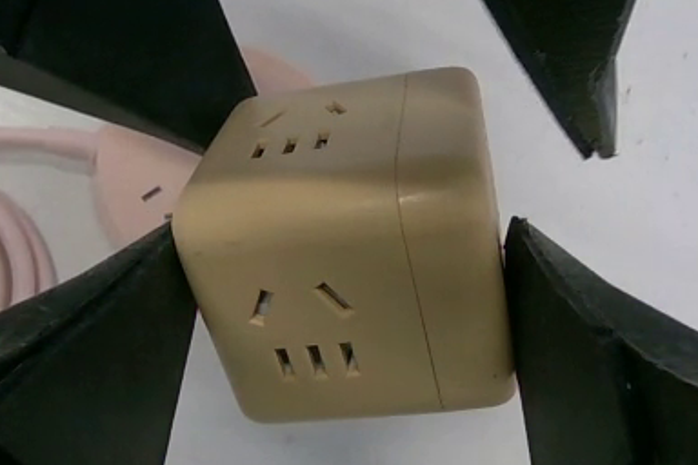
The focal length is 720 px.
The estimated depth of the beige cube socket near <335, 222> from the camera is 121 mm.
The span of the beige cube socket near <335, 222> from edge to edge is 56 mm.
